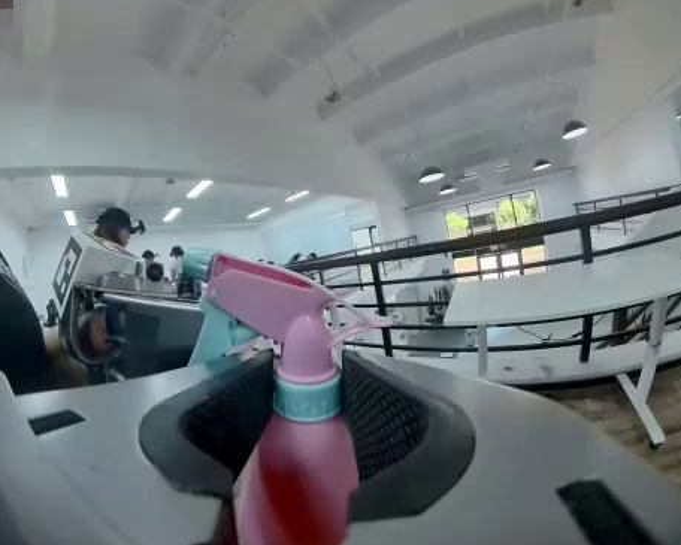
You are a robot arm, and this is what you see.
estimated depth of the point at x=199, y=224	6.41 m.
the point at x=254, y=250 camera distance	7.69 m.
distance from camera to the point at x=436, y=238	7.56 m.
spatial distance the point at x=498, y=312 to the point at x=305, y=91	4.12 m.
